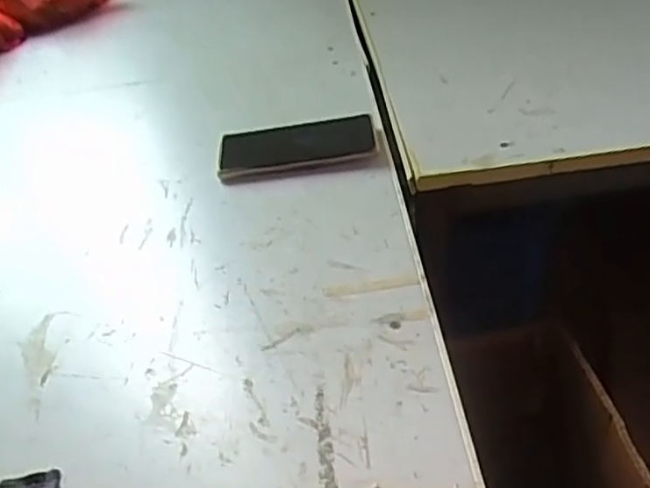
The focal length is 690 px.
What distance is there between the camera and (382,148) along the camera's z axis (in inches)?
25.99

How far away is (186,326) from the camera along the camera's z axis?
0.524 metres

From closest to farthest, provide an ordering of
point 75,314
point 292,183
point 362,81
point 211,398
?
point 211,398, point 75,314, point 292,183, point 362,81

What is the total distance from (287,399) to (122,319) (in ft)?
0.523

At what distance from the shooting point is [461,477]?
1.321 feet

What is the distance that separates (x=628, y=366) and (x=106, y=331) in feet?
2.960

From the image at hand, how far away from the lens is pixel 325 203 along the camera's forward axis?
2.050 feet

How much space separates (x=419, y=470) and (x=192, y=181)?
38.3cm

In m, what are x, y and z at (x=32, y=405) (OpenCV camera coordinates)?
(-0.206, 0.114, 0.482)

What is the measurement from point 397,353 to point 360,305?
0.056 metres

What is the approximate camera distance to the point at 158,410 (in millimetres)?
465

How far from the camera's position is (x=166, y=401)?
1.543 ft

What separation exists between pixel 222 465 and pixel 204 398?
0.056 m

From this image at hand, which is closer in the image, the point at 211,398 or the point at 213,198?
the point at 211,398

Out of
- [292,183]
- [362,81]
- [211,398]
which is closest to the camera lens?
[211,398]

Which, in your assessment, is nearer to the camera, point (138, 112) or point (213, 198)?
point (213, 198)

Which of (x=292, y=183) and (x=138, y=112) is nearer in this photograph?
(x=292, y=183)

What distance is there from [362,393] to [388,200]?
214 mm

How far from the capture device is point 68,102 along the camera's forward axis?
0.844m

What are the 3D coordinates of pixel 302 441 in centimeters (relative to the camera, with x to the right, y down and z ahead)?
(-1.4, 12.5, 43.4)

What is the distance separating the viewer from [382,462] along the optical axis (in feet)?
1.365

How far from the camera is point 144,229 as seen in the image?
0.624 meters

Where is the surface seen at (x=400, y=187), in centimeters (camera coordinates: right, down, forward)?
(6.9, -5.2, 62.7)
